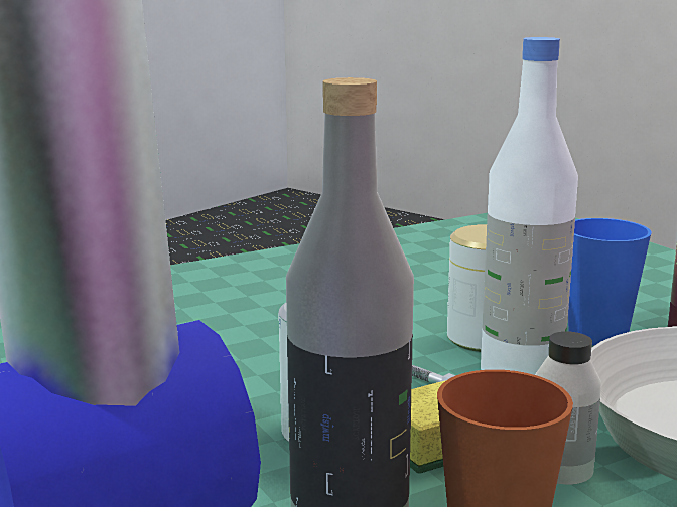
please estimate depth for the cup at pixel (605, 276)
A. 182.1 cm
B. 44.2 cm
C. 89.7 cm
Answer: C
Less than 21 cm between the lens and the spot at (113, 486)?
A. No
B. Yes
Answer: A
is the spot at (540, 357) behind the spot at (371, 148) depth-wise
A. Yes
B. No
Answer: A
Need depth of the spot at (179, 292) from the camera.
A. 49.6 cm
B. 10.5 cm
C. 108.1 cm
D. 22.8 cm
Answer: C
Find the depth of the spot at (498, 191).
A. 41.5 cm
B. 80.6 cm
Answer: B
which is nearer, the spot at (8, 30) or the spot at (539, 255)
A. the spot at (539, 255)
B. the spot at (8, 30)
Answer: B
